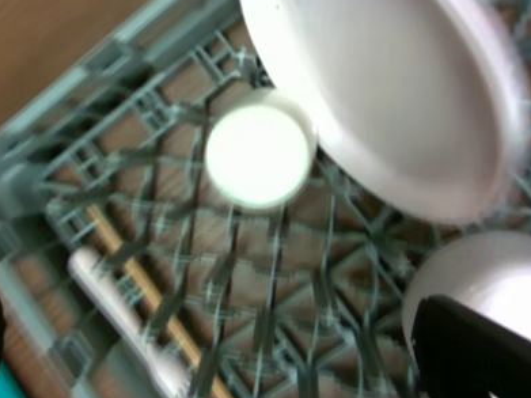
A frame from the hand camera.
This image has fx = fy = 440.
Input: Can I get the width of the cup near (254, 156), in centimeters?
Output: 6.6 centimeters or so.
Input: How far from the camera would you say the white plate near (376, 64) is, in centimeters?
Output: Its depth is about 23.8 centimeters.
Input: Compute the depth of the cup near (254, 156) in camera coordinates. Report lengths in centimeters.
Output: It's roughly 24.2 centimeters from the lens.
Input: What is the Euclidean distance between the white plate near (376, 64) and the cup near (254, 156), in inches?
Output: Best guess: 3.3 inches.
